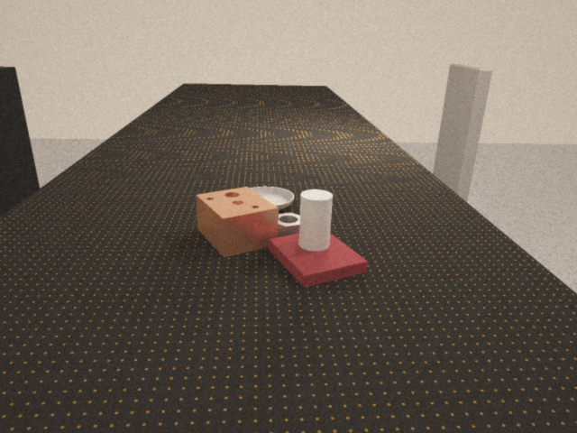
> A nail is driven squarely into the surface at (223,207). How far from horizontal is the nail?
approx. 90 deg
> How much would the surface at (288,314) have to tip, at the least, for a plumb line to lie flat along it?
approx. 90 deg
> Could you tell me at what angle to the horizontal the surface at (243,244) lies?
approx. 90 deg
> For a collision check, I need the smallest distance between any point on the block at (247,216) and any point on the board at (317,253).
approx. 0.6 cm
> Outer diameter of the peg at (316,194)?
approx. 3.5 cm
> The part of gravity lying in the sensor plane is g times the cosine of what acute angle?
approx. 23 deg
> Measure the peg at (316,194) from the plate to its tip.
approx. 6.0 cm
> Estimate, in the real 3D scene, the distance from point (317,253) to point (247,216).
approx. 8.9 cm
